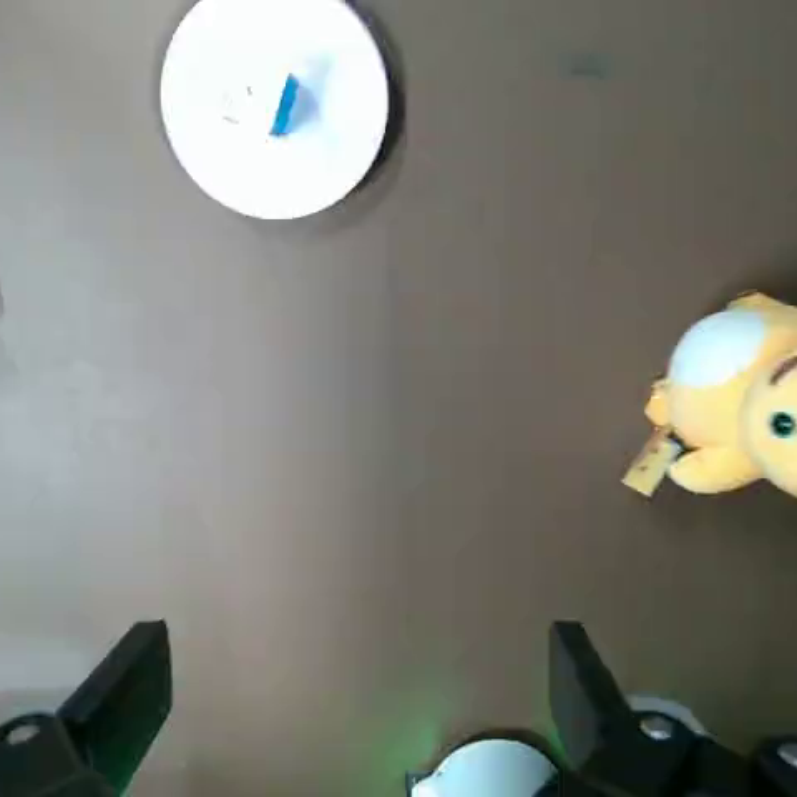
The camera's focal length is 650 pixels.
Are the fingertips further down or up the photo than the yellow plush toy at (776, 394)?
down
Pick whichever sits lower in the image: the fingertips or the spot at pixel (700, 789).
the spot at pixel (700, 789)
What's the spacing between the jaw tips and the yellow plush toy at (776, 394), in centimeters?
36.9 cm
